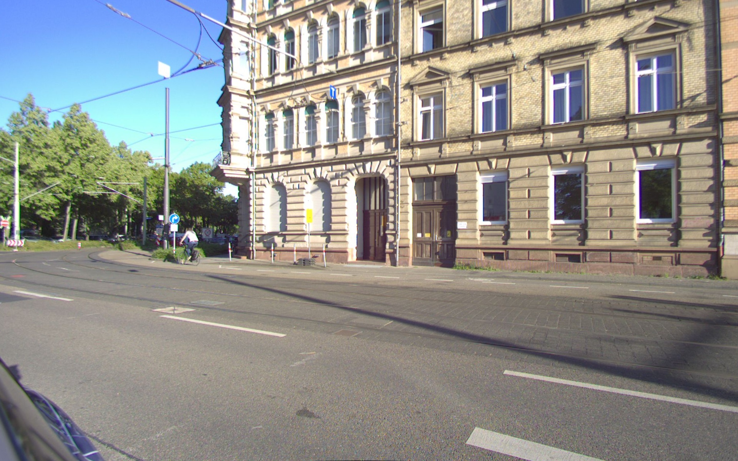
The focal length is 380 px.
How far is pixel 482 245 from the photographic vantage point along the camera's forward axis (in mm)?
15460

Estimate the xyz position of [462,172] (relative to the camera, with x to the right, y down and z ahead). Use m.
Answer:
(4.10, -2.27, 15.84)

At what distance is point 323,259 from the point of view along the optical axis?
1910 cm

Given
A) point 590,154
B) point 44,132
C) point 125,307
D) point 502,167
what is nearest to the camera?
point 125,307

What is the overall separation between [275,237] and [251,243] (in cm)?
160

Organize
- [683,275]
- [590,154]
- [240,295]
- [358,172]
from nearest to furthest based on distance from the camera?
[240,295]
[683,275]
[590,154]
[358,172]

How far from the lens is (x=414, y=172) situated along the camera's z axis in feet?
55.3

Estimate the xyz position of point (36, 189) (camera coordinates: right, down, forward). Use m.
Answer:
(-38.09, -4.51, 44.75)

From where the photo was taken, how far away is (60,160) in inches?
1859

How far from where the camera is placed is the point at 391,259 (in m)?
17.3

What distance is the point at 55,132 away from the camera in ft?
156

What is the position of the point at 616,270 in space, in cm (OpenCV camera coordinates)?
(869, 137, 1315)

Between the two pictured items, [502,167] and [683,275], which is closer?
[683,275]

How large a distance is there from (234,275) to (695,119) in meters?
16.7

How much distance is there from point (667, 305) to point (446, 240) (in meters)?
8.96

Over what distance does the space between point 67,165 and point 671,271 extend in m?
61.6

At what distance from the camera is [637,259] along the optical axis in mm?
12939

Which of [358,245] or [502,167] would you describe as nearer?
[502,167]

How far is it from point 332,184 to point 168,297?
10.9 metres

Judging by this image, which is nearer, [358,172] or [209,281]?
[209,281]

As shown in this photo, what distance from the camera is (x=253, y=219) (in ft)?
70.6

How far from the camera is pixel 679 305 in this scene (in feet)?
26.1

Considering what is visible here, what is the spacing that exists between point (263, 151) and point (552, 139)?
14.7 metres
